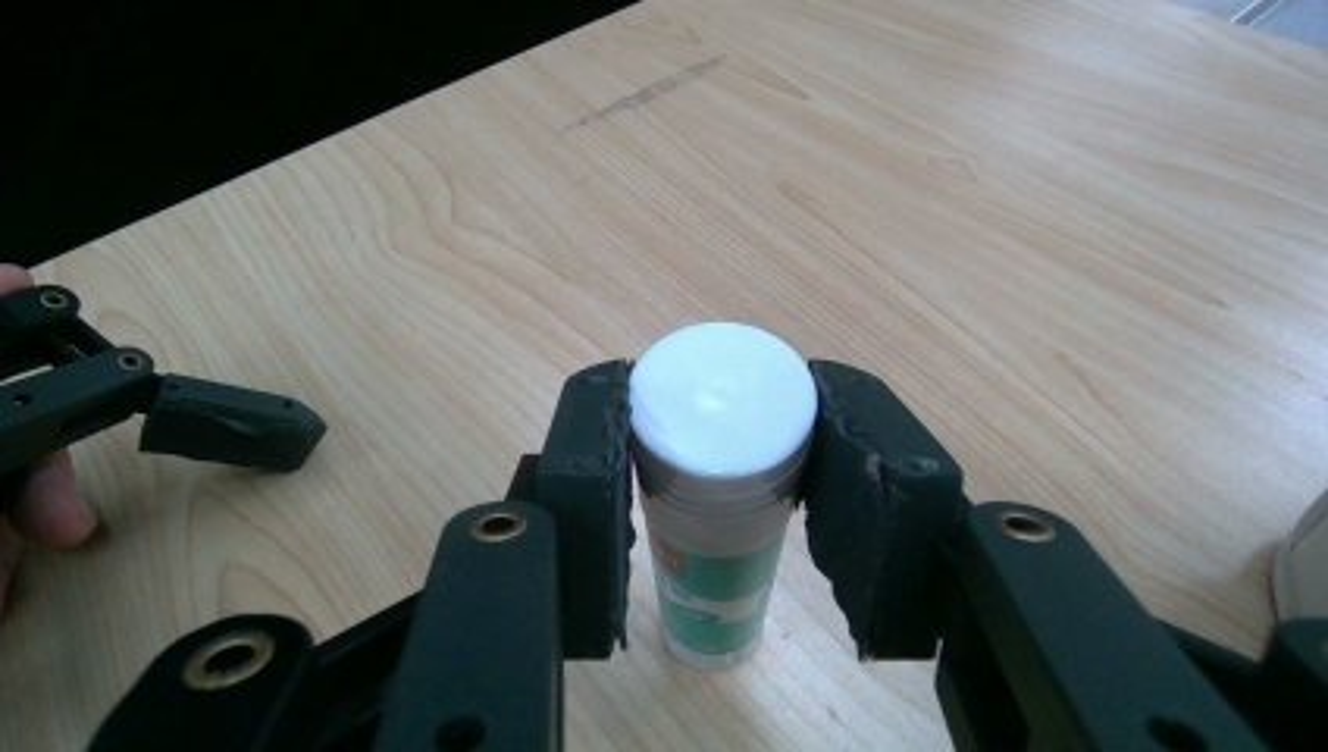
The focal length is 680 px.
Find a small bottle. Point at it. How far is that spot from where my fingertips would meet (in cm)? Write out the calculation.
Where the fingertips would meet: pixel (716, 415), depth ~ 11.2 cm
Small bottle: pixel (721, 380), depth ~ 8.1 cm
Forward = object depth - fingertip depth = 8.1 - 11.2 = -3.1 cm
Right of the fingertips ~ -0.2 cm
Down from the fingertips ~ -0.6 cm
Distance = sqrt(forward**2 + right**2 + down**2) = sqrt((-3.1)**2 + (-0.2)**2 + (-0.6)**2) = 3.2 cm
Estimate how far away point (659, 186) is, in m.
0.268
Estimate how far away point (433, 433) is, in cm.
20.3
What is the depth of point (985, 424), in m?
0.196
